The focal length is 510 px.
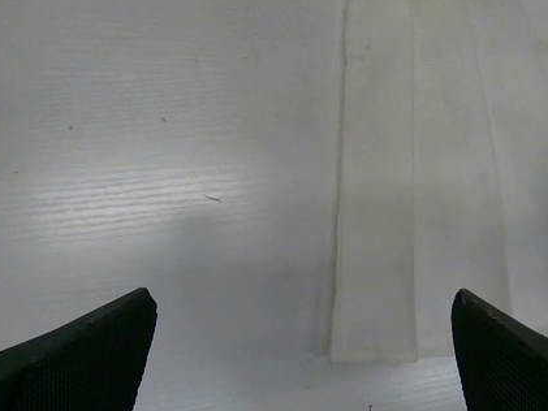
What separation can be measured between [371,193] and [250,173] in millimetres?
85

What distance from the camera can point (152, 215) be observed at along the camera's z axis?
0.334 m

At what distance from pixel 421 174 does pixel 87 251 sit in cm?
22.9

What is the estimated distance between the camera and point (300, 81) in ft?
1.152

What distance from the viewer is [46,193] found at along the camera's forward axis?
32.6cm

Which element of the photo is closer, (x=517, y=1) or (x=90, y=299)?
(x=90, y=299)

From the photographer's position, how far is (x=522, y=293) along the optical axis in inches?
14.58

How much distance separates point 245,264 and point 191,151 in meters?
0.081

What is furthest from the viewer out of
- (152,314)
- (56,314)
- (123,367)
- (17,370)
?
(56,314)

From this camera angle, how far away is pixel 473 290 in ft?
1.196

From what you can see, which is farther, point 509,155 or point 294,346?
point 509,155

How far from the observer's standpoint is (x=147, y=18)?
1.111ft

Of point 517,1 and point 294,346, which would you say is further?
point 517,1

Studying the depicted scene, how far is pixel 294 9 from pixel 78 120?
15.7 cm

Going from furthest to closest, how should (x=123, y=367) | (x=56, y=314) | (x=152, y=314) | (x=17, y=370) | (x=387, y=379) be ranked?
(x=387, y=379) > (x=56, y=314) > (x=152, y=314) > (x=123, y=367) > (x=17, y=370)

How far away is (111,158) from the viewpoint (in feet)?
1.089

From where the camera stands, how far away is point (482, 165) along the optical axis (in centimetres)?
36.8

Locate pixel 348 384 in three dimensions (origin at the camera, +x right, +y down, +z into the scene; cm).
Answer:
(5.2, 12.6, 34.9)

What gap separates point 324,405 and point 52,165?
0.236 m

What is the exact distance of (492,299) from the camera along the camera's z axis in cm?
36.6

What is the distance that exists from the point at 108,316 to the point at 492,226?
1.047 ft

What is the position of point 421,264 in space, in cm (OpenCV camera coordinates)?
(10.6, 4.3, 35.9)

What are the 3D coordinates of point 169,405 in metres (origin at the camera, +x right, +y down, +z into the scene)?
(-0.068, 0.130, 0.331)
